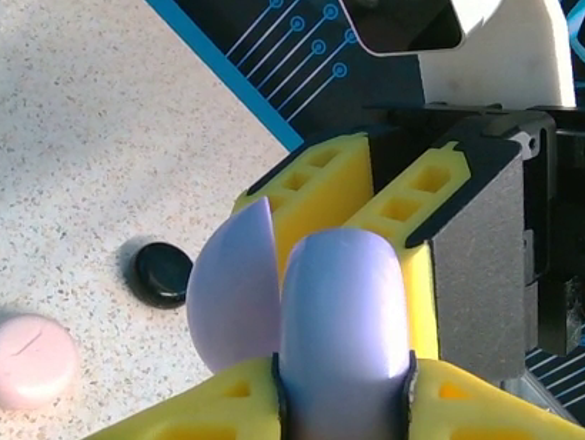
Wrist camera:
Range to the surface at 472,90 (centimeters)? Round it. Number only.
18

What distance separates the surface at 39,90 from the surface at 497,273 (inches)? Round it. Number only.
16

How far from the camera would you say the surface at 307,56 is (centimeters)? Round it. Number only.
66

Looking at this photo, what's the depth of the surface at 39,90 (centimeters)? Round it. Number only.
43

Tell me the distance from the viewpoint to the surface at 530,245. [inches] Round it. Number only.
6

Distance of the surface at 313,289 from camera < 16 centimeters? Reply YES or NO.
YES.

